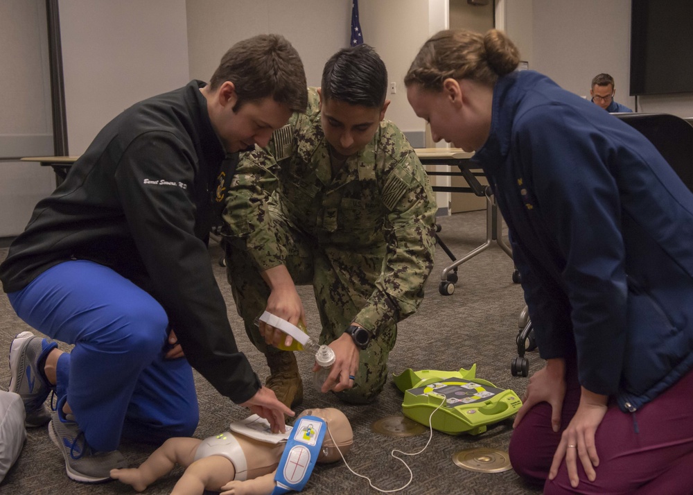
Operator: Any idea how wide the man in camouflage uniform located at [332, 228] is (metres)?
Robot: approximately 0.515 m
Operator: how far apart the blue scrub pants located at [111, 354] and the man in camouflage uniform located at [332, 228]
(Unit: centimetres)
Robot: approximately 78.2 cm
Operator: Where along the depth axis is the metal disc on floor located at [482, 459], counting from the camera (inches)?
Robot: approximately 83.8 in
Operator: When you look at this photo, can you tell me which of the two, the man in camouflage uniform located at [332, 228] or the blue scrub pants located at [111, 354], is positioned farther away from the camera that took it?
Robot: the man in camouflage uniform
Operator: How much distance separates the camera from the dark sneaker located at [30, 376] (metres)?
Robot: approximately 2.271 m
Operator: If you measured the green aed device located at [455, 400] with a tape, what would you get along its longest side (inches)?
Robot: approximately 11.4 in
